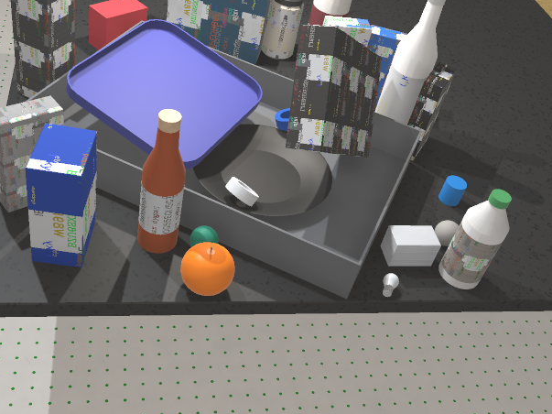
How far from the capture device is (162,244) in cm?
100.8

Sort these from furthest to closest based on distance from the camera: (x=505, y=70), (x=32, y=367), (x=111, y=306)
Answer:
(x=505, y=70), (x=32, y=367), (x=111, y=306)

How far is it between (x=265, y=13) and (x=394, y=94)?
12.94 inches

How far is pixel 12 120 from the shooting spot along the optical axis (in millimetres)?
928

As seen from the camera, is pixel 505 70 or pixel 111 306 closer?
pixel 111 306

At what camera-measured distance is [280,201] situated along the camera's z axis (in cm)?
114.7

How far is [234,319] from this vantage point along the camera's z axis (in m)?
1.780

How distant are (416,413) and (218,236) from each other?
2.905ft

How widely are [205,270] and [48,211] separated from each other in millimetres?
222

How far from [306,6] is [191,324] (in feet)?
2.824

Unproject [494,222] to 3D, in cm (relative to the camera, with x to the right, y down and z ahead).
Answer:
(32.3, 2.2, 100.4)

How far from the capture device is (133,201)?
108.5 centimetres

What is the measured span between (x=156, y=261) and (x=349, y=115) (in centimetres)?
39.2

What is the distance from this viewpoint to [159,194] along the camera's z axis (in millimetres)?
940

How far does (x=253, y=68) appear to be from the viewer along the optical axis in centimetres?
132.8

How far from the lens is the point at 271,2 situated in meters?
1.435

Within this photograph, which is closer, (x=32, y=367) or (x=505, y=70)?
(x=32, y=367)

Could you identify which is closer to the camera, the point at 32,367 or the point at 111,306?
the point at 111,306

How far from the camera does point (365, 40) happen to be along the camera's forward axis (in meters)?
1.298

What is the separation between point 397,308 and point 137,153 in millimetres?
510

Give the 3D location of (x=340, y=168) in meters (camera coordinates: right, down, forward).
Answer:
(0.118, -0.070, 1.253)

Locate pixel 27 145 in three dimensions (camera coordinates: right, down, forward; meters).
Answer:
(-0.352, -0.088, 0.966)

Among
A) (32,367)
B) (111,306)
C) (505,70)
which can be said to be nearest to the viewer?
(111,306)
